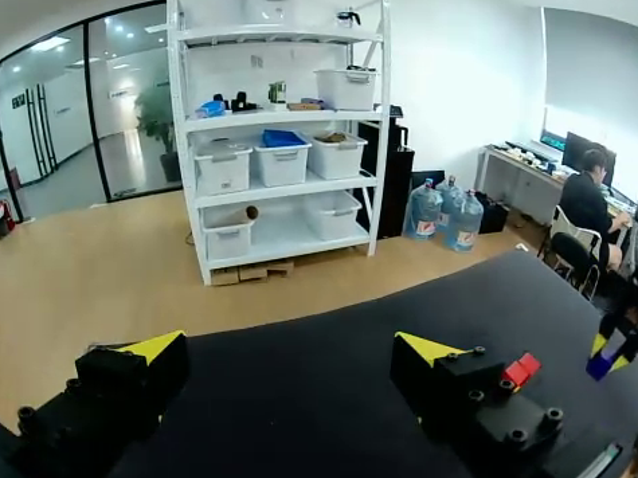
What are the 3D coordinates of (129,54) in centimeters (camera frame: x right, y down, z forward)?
(-173.8, -176.5, 179.6)

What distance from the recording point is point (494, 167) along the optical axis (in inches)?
95.59

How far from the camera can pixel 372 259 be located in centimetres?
188.5

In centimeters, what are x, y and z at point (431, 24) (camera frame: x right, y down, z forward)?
(96.2, -168.4, 164.9)

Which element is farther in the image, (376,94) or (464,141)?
(464,141)

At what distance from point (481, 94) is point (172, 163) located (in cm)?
314.1

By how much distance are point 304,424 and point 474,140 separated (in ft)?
8.96

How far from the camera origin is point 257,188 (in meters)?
1.44

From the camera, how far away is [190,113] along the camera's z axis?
145.9 cm

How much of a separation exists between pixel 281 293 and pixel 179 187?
1.93 metres

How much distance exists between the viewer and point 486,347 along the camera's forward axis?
0.44 meters

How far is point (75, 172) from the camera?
7.082ft

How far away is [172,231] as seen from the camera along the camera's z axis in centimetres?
208.1

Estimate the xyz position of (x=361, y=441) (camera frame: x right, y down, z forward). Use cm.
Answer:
(6.6, 27.4, 31.1)

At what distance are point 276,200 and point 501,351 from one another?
179.8 centimetres

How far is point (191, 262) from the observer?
5.799 ft

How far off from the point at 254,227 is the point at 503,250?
6.586ft

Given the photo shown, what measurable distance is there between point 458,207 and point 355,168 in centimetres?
88.9

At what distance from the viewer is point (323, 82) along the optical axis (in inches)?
56.24

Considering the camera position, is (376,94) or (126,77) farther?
(126,77)

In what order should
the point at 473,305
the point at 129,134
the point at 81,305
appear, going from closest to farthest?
the point at 473,305 < the point at 81,305 < the point at 129,134

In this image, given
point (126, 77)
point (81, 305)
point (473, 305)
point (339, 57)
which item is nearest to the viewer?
point (473, 305)

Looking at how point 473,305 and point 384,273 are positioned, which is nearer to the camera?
point 473,305
